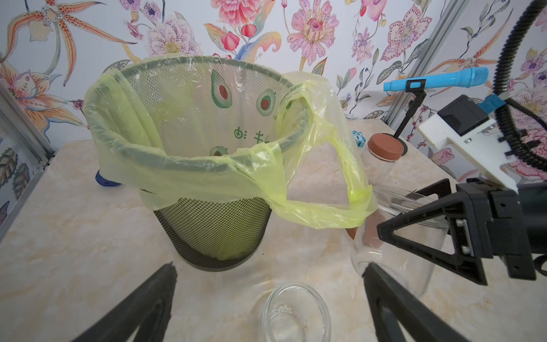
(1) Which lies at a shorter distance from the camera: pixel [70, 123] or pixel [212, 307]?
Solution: pixel [212, 307]
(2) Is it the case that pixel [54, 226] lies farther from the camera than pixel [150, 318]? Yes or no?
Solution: yes
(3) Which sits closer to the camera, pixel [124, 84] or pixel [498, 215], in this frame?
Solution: pixel [498, 215]
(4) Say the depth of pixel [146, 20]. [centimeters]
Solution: 41.1 cm
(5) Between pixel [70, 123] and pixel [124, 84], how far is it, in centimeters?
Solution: 42.4 cm
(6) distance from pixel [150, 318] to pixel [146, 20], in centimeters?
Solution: 53.0 cm
